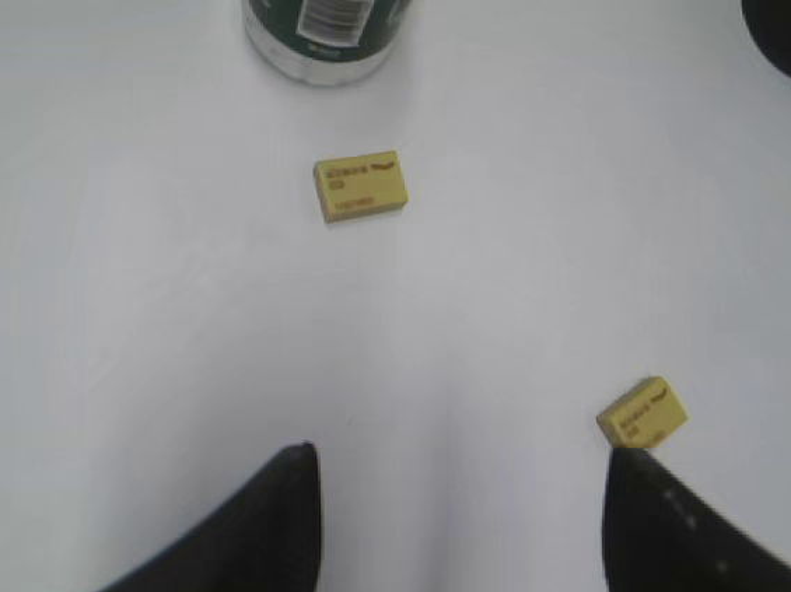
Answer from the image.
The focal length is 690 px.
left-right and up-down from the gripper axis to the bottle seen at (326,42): left: 4.2 cm, up: 7.4 cm
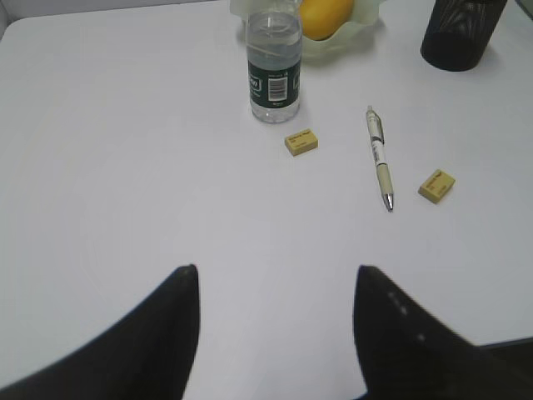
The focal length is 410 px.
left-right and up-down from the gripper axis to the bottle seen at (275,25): right: 0.4 cm, up: 7.4 cm
